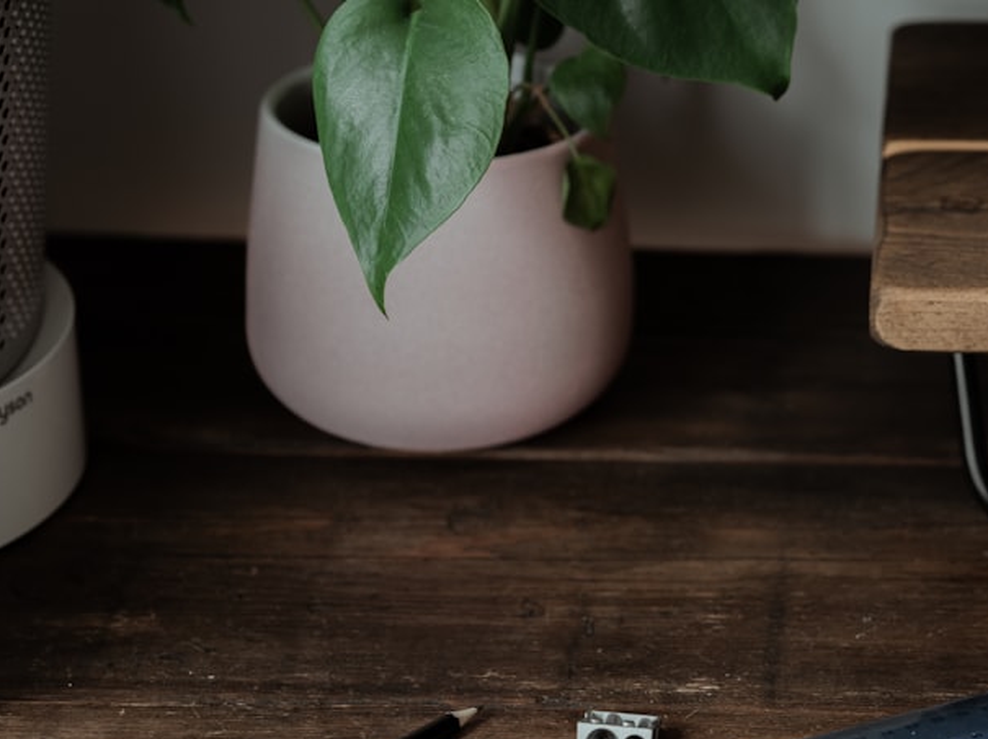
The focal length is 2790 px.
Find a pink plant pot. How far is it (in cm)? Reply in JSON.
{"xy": [445, 304], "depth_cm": 104.2}
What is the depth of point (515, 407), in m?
1.078
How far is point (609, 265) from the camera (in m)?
1.082
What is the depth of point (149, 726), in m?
0.957
